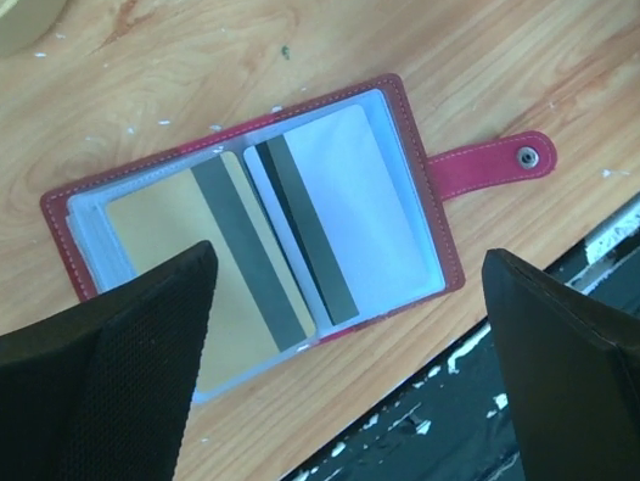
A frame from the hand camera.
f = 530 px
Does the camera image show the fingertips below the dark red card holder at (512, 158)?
Yes
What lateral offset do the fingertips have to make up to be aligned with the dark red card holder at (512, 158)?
Right 7.0 cm
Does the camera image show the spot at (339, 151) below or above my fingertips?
Above
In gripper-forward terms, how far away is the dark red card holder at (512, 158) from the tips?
Around 8.1 cm
